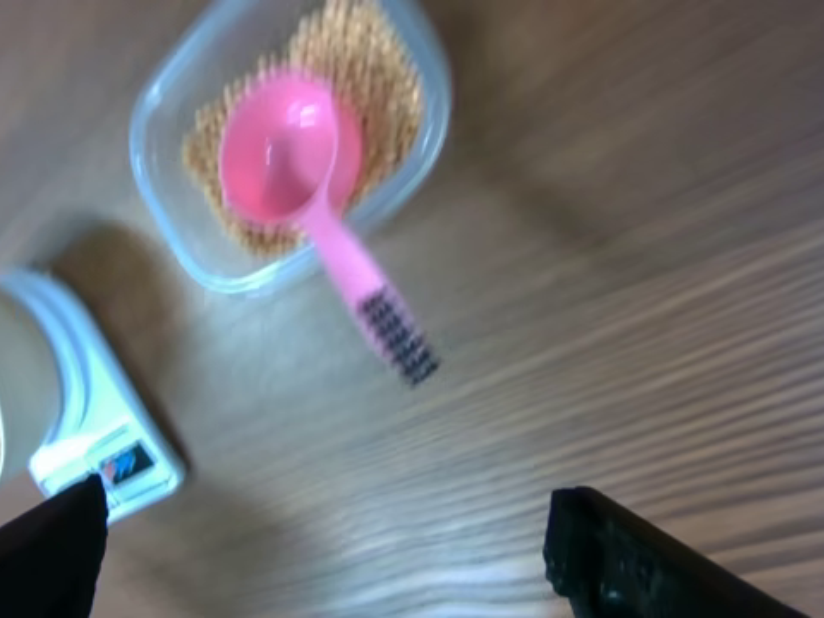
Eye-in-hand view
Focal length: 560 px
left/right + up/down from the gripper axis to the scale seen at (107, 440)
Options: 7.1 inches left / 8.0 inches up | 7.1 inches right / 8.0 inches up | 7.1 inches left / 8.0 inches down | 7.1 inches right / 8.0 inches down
7.1 inches left / 8.0 inches down
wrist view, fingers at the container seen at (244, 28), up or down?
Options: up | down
up
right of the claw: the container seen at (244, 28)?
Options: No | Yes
No
